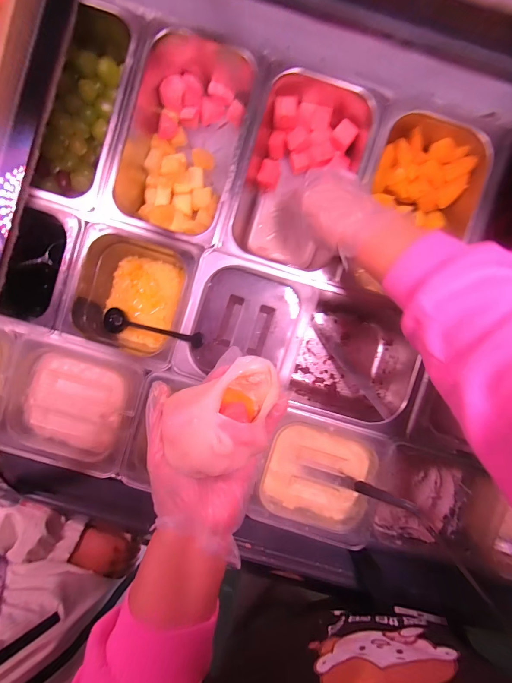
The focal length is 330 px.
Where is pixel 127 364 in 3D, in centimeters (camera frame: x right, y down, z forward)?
(-17.3, 3.1, 43.9)

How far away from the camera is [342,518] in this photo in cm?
47.6

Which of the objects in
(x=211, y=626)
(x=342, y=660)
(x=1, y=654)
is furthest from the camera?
(x=1, y=654)

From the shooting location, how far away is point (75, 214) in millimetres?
435

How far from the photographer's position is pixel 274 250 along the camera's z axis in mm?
529

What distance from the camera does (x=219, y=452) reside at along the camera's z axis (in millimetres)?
260

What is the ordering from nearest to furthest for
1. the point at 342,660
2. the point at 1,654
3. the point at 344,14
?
the point at 342,660
the point at 1,654
the point at 344,14

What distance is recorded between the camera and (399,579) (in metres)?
0.452

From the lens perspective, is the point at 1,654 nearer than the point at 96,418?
Yes

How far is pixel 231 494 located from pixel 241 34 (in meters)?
0.561

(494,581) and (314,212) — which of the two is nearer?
(314,212)

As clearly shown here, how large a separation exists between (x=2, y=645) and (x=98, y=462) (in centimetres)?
18.6

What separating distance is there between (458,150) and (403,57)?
13.9 centimetres

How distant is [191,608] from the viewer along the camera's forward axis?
0.263 metres

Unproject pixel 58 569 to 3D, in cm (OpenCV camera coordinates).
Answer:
(-25.6, 29.7, 42.5)

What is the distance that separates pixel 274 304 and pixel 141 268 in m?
0.230

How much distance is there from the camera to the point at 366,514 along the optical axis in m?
0.448

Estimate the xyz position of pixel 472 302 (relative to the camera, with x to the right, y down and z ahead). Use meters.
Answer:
(0.161, -0.029, 0.243)

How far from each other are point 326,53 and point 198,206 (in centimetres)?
26.1

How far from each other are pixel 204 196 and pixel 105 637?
0.522 meters

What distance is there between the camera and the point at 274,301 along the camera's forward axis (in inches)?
17.39

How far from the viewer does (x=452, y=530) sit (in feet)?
1.617
